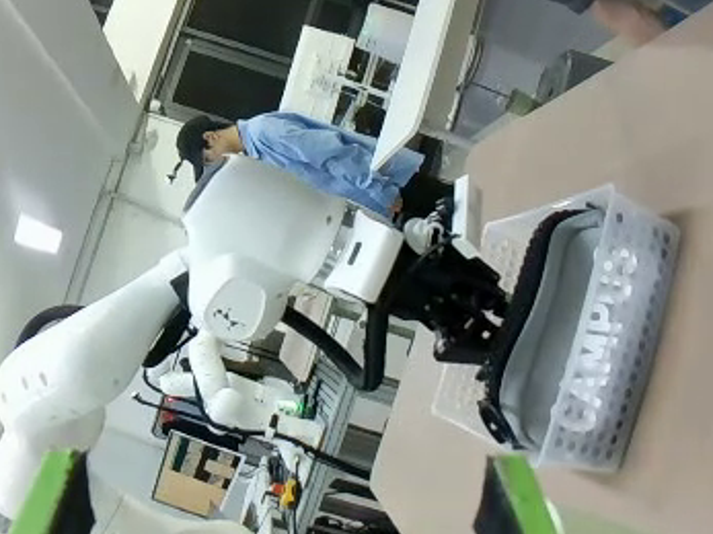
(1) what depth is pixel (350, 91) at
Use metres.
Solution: Approximately 3.952 metres.
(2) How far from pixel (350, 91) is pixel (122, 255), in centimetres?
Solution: 180.7 centimetres or so.
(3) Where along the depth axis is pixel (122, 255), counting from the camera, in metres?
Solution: It's roughly 4.576 metres from the lens.
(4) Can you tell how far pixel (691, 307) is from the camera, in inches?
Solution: I'd say 22.1 inches.
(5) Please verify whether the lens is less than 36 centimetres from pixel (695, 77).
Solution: No
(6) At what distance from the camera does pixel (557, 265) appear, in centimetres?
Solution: Roughly 60.2 centimetres.
